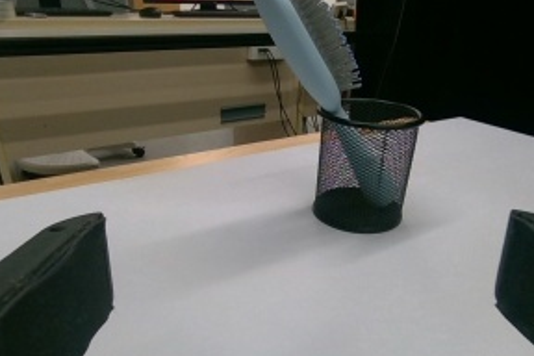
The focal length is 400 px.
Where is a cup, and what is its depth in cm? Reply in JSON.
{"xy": [368, 141], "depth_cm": 31.2}
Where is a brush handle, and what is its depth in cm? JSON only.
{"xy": [288, 30], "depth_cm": 27.8}
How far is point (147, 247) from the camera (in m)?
0.32
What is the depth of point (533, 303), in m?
0.08
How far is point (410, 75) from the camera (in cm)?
155.1
